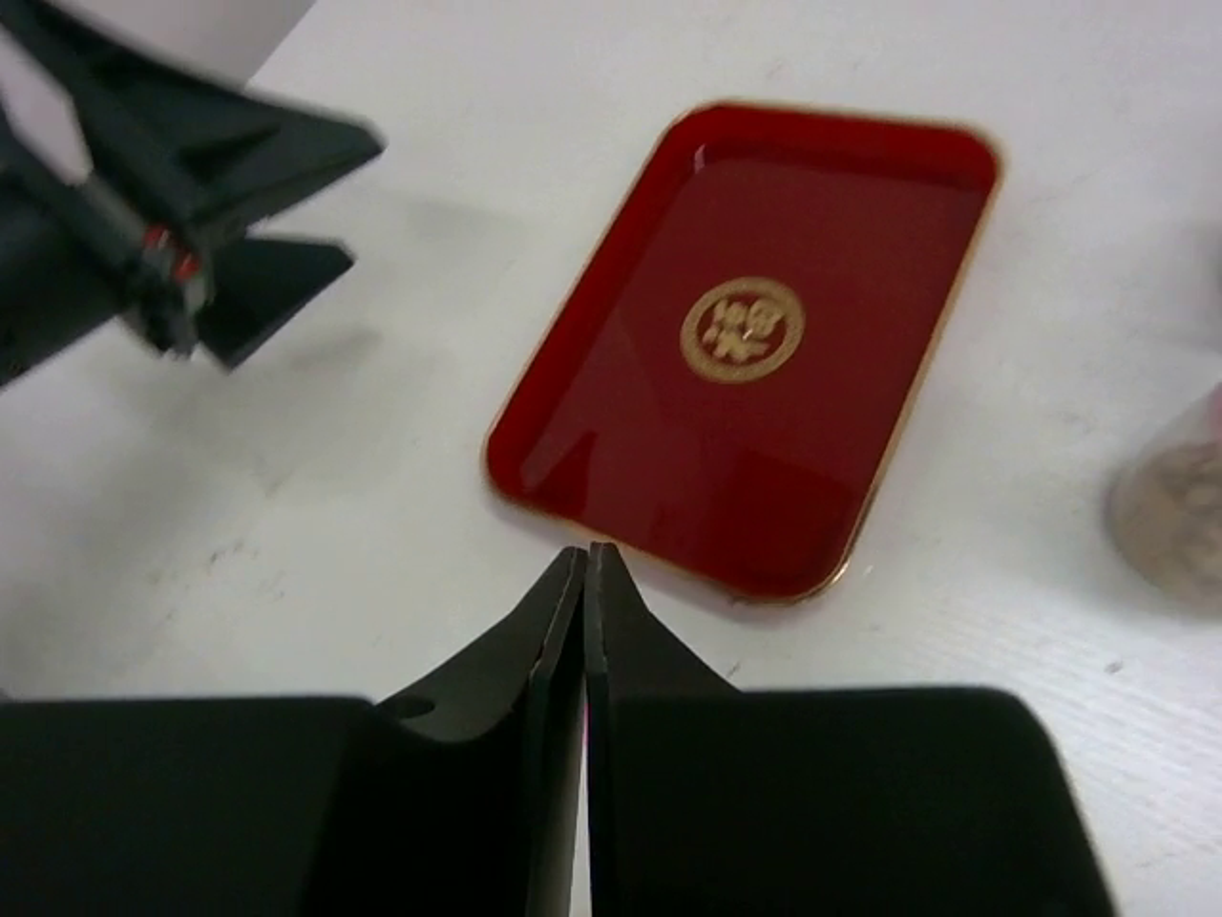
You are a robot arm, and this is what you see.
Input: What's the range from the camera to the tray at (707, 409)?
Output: Looks like 33.5 centimetres.
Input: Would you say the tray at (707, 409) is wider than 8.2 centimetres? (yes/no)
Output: Yes.
